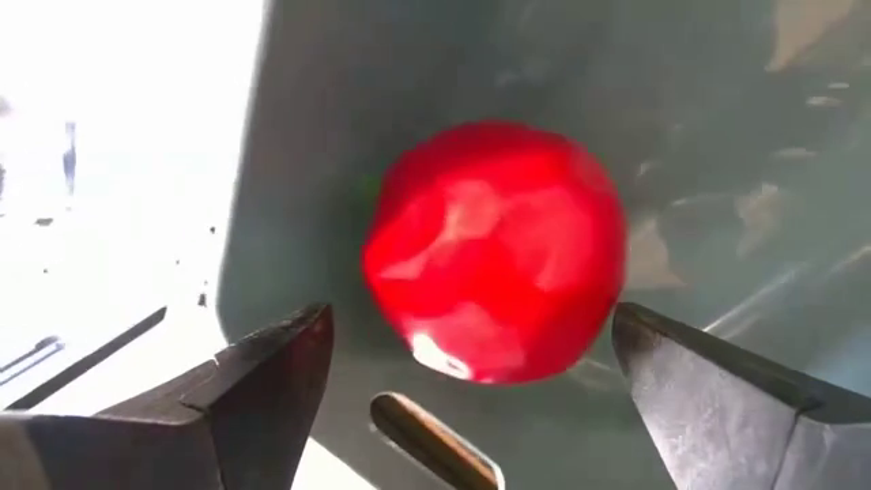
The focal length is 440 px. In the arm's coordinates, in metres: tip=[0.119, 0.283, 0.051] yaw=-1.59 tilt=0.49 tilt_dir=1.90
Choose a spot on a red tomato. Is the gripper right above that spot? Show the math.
Red tomato: pixel (493, 289)
Where the gripper would land: (479, 325)
Error right in the image ~ 0.007 m
Error up in the image ~ 0.019 m
Image right, in the arm's axes = (cos(yaw), sin(yaw)) = (cos(-1.59), sin(-1.59)) = (-0.019, -1.000)
Image up, in the arm's axes = (-sin(yaw), cos(yaw)) = (1.000, -0.019)
Move = error right * image right + error up * image up = 0.007 * (-0.019, -1.000) + 0.019 * (1.000, -0.019) = (0.019, -0.007) m
Target = tip + move = (0.119, 0.283) + (0.019, -0.007) = (0.138, 0.276) m
Length of the move = sqrt(0.019**2 + (-0.007)**2) = 0.02025 m
Lined up (within 0.02 m)? 0.02025 >= 0.02, so no
